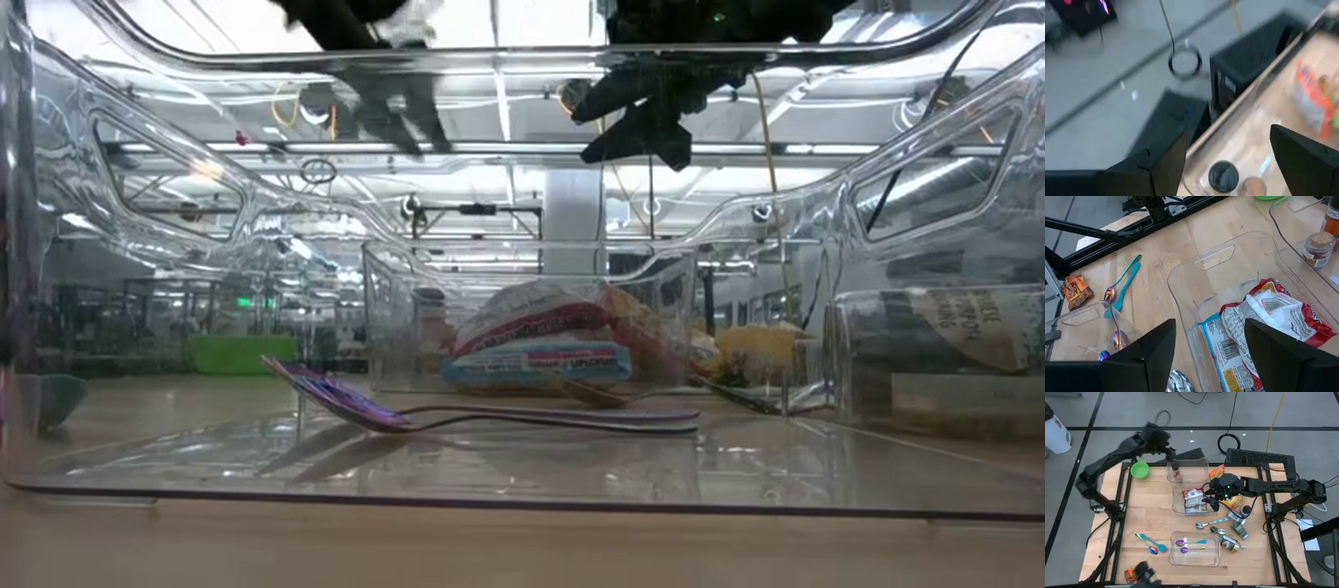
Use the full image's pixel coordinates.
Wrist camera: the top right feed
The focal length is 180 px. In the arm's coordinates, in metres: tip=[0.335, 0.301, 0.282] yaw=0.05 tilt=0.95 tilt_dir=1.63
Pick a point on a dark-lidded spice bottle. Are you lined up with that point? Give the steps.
Dark-lidded spice bottle: at (1223, 176)
Spot straight below the gripper: (1221, 180)
Gap right in the picture ≈ 0.002 m
Gap up in the picture ≈ 0.006 m
Picture right, in the arm's axes = (cos(yaw), sin(yaw)) = (cos(0.05), sin(0.05)) = (0.999, 0.050)
Picture up, in the arm's axes = (-sin(yaw), cos(yaw)) = (-0.050, 0.999)
Move = gap right × picture right + gap up × picture up = 0.002 × (0.999, 0.050) + 0.006 × (-0.050, 0.999) = (0.002, 0.006) m
Target = tip + move = (0.335, 0.301) + (0.002, 0.006) = (0.337, 0.307) m
Length of the move = √(0.002² + 0.006²) = 0.006 m
Lined up (within 0.02 m)? 0.006 < 0.02, so yes
